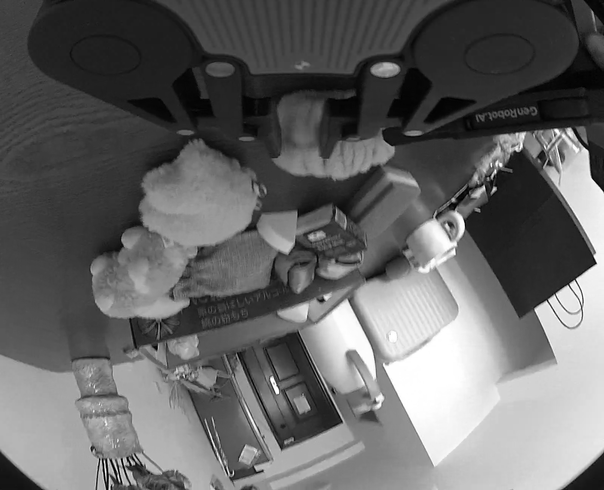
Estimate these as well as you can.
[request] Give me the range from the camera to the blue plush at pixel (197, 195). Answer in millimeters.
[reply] ~164 millimeters
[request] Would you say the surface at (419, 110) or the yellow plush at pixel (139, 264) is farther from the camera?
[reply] the yellow plush at pixel (139, 264)
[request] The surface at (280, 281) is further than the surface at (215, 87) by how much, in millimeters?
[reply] ~290 millimeters
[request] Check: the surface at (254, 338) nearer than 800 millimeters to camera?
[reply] yes
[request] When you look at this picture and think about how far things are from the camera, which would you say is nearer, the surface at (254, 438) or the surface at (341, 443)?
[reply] the surface at (254, 438)
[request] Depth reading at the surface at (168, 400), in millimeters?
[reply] ~1520 millimeters
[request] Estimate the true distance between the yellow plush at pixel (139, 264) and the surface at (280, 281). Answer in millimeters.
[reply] ~200 millimeters
